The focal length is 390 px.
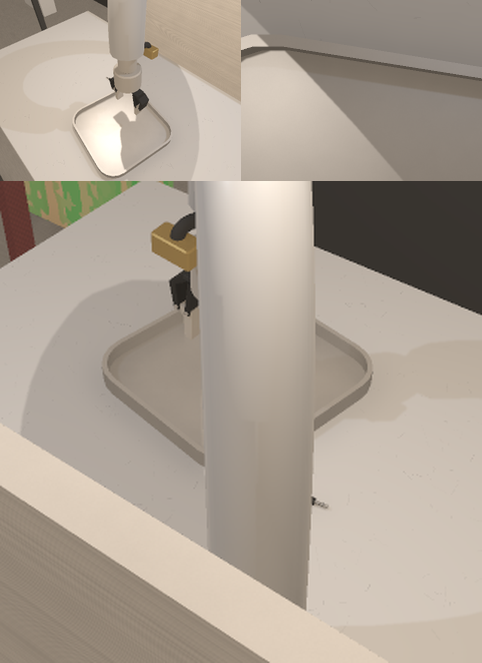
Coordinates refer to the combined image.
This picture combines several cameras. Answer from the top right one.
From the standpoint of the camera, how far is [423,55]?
220 millimetres

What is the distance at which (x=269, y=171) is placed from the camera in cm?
21.7

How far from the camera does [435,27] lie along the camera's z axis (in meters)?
0.220

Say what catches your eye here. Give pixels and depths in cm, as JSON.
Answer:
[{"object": "tray", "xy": [388, 158], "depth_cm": 21.6}]

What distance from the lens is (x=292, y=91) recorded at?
0.715 ft

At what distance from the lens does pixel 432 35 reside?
220 millimetres

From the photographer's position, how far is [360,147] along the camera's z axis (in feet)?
0.711
